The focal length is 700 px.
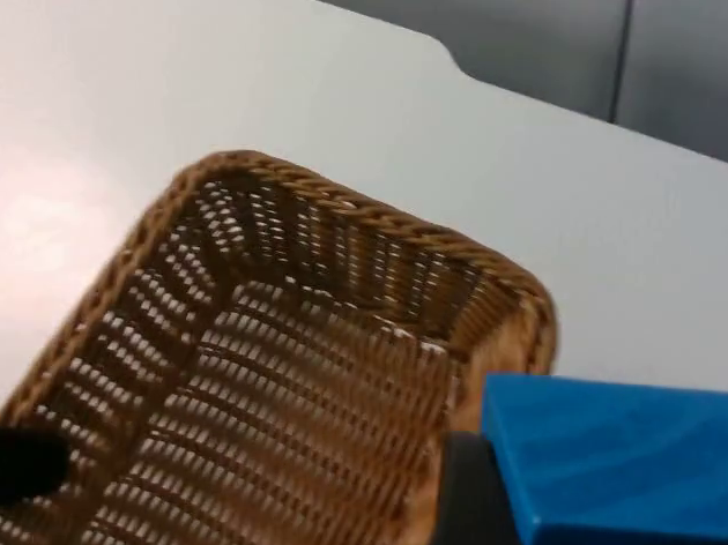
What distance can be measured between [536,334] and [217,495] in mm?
224

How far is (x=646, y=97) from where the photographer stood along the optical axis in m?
0.621

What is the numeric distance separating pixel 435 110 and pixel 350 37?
0.392 ft

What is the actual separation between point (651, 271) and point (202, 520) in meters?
0.341

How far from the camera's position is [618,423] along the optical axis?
0.109 metres

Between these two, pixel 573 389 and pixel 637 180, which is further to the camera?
pixel 637 180

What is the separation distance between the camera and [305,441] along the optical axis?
0.453m

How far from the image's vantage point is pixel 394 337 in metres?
0.483

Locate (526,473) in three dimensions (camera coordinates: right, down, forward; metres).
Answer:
(0.022, 0.027, 0.093)

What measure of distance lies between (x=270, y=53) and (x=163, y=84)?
10.2 centimetres

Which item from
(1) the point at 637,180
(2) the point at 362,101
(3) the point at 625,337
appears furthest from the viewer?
(2) the point at 362,101

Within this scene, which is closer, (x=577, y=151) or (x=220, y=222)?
(x=220, y=222)

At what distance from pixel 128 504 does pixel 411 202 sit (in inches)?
11.56

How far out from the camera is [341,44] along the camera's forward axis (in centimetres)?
64.5

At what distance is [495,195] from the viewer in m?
0.542

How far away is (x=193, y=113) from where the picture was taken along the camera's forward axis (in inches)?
24.82

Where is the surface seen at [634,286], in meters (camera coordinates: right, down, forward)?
(0.187, 0.010, 0.488)

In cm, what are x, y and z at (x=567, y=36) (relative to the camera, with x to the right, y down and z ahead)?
(17.6, -20.3, 61.8)

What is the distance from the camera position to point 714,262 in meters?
0.488

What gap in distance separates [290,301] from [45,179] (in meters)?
0.267

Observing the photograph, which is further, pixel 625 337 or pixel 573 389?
pixel 625 337

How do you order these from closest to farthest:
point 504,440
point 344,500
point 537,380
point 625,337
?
point 504,440, point 537,380, point 344,500, point 625,337

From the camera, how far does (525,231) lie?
52.2cm
